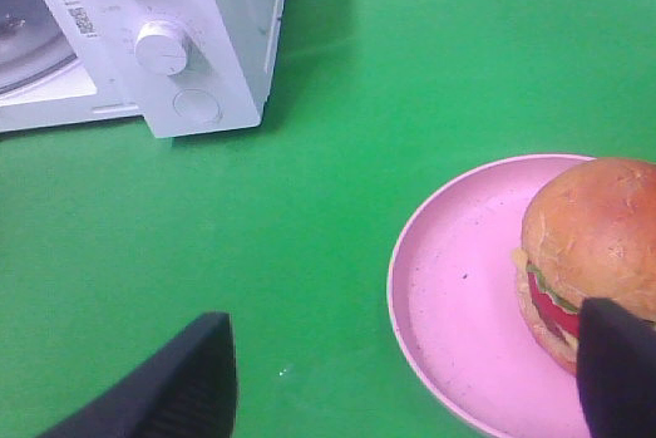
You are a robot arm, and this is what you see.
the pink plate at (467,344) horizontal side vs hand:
Right.
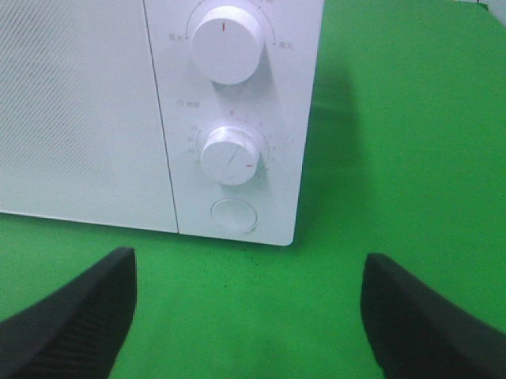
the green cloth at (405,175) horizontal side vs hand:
Right.
